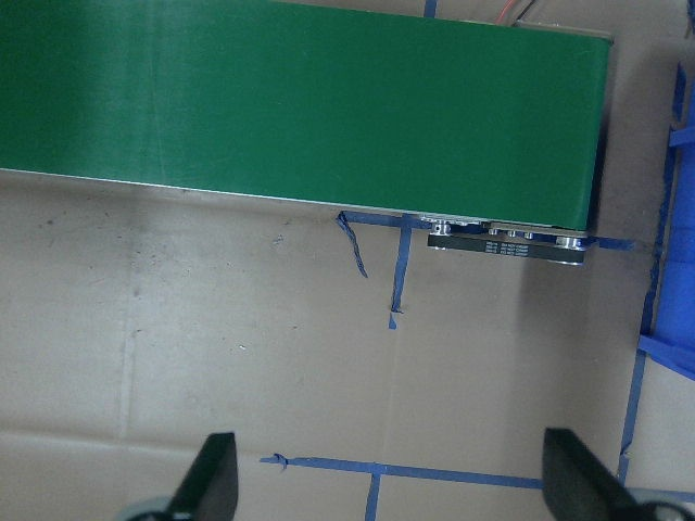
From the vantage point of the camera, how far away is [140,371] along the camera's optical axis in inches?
18.71

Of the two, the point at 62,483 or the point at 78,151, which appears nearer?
the point at 78,151

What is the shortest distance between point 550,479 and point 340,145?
0.299 m

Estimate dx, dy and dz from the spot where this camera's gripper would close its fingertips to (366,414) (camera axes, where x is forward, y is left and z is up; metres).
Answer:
(0.319, -0.004, -0.088)

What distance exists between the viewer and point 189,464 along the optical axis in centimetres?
48.4

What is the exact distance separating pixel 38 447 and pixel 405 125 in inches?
17.85

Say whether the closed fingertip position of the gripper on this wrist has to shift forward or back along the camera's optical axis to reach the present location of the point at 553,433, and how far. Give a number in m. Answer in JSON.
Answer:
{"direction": "back", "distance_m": 0.020}

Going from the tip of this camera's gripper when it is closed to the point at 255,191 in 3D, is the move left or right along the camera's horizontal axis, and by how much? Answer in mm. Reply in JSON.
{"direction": "left", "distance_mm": 85}

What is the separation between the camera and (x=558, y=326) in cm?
47.3

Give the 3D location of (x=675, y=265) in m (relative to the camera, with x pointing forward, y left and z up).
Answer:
(0.453, -0.293, -0.004)

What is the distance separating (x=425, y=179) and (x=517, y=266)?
0.460ft

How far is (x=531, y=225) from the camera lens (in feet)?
1.294

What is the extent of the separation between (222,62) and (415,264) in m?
0.236

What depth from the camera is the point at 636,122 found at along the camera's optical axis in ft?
1.500

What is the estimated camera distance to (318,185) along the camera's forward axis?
392mm

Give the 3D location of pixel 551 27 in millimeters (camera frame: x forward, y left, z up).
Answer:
(449, -179, 208)

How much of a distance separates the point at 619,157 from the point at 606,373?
0.662ft

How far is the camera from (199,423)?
1.575ft

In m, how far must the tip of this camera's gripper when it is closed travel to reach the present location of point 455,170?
0.274

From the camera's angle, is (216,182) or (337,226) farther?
(337,226)

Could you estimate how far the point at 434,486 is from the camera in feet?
1.595

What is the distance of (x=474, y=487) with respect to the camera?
1.596ft

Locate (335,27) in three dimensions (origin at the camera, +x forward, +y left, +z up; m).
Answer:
(0.384, 0.011, 0.177)

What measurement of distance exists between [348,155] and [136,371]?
0.936ft

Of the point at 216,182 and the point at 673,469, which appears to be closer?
the point at 216,182
